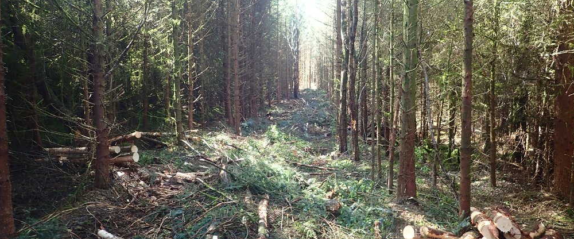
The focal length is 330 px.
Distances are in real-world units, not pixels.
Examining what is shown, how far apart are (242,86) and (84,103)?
536 inches

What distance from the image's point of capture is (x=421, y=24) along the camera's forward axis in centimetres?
750

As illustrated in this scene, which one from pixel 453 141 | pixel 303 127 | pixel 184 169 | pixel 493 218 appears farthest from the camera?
pixel 303 127

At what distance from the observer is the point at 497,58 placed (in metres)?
8.40

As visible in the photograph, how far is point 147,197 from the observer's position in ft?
22.7

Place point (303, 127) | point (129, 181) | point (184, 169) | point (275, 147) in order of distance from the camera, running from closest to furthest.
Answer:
point (129, 181), point (184, 169), point (275, 147), point (303, 127)

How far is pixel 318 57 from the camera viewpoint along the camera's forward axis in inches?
2011

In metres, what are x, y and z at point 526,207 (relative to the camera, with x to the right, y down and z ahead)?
(5.57, 2.05, 7.62)

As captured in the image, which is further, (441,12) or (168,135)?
(168,135)

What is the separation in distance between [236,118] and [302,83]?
175 feet

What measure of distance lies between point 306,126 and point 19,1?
16.1 meters

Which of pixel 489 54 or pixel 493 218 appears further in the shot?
pixel 489 54

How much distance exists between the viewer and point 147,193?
7034 mm

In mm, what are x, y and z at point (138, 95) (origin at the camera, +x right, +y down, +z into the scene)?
(-5984, -957, 13216)

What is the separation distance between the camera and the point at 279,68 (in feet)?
110

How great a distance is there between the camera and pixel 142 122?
14.0 m

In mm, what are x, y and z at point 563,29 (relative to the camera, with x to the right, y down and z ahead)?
(5895, -1916, 6988)

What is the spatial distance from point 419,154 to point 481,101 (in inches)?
140

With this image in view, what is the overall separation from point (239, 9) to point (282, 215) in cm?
1233

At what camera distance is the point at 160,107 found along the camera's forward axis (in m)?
14.8

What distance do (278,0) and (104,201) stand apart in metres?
22.9

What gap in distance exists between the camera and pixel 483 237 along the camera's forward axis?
15.7 feet

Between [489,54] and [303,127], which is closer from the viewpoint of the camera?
[489,54]
